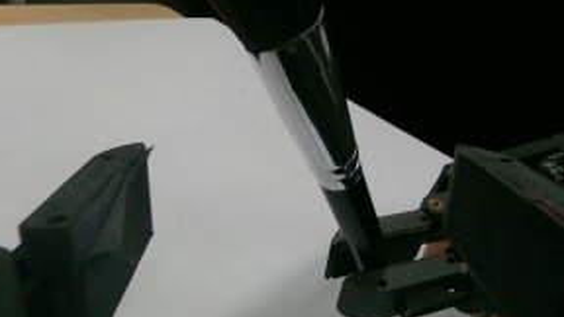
What's the grasp width for the silver ferrule?

It's about 1.3 cm across.

How much distance separates the camera from the silver ferrule?

Approximately 7.7 cm.

